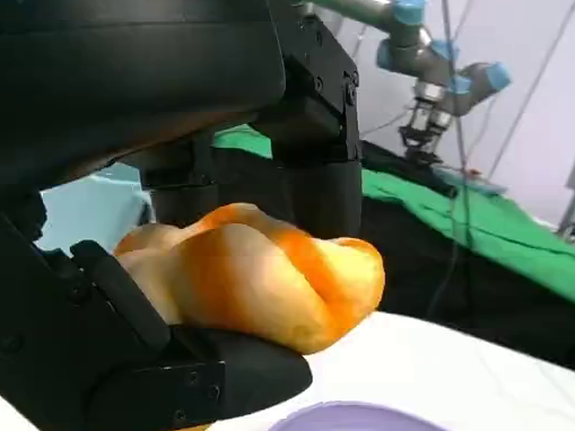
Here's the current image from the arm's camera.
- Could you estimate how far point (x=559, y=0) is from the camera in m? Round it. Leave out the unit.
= 1.8
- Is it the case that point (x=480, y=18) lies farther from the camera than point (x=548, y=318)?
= Yes
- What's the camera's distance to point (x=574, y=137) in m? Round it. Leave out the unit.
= 1.9
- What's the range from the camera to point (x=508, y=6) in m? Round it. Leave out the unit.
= 1.9
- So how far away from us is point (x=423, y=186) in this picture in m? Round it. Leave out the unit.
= 1.0
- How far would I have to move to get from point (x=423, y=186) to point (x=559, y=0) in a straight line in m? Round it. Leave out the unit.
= 1.4
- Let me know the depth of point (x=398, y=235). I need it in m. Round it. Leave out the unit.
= 0.7
